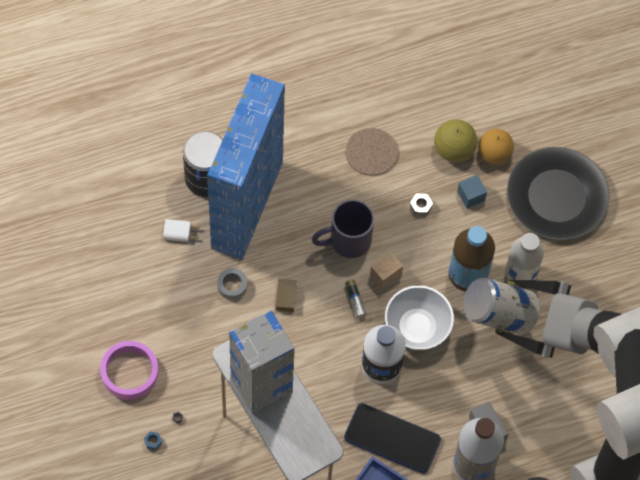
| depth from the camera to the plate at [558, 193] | 3.63 m |
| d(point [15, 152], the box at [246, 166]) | 0.52 m |
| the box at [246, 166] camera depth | 3.32 m |
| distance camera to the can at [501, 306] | 3.40 m |
